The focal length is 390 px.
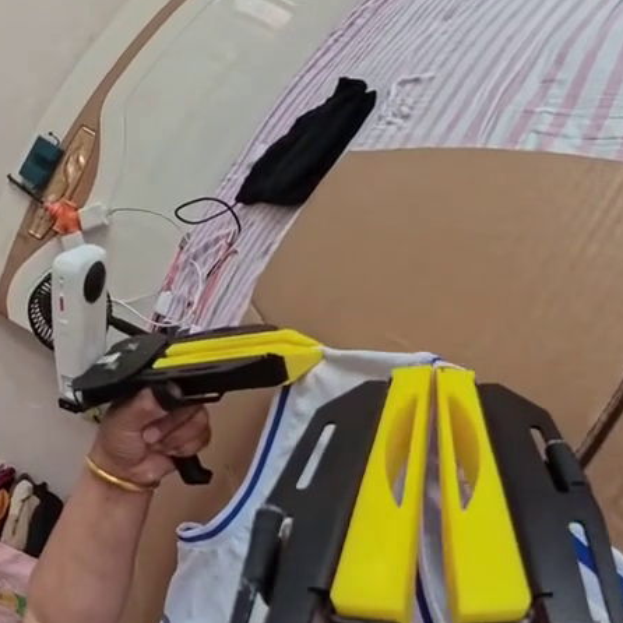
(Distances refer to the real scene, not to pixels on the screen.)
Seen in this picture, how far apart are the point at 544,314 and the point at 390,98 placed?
52.8 centimetres

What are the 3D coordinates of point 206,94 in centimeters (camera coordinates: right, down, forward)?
(-33.7, -62.6, 108.8)

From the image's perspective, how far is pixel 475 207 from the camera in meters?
0.284

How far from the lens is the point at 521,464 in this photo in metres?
0.071

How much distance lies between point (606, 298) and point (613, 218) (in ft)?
0.181

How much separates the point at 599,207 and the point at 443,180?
0.162 metres

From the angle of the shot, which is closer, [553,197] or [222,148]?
[553,197]

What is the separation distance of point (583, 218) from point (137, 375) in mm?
301

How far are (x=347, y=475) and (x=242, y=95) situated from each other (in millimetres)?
1259

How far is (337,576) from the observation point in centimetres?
5.9

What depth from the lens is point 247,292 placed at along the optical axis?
0.650m

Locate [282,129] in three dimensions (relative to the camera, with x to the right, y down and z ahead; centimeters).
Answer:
(-8.9, -44.2, 94.3)

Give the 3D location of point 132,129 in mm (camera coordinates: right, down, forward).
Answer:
(-530, -512, 1045)

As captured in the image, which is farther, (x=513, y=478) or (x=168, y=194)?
(x=168, y=194)

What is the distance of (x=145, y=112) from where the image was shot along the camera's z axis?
1048 millimetres

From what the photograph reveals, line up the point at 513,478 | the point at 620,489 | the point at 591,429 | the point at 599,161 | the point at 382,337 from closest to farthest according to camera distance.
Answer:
the point at 513,478 < the point at 620,489 < the point at 591,429 < the point at 599,161 < the point at 382,337

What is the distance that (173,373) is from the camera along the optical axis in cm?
25.1

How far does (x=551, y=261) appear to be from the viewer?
0.205m

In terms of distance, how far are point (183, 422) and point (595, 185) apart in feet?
1.079

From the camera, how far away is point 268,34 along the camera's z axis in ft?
3.588

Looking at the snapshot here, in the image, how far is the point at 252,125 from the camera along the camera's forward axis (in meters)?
1.140

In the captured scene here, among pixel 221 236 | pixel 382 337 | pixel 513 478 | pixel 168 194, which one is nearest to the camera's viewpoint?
pixel 513 478

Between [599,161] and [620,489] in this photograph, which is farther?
[599,161]
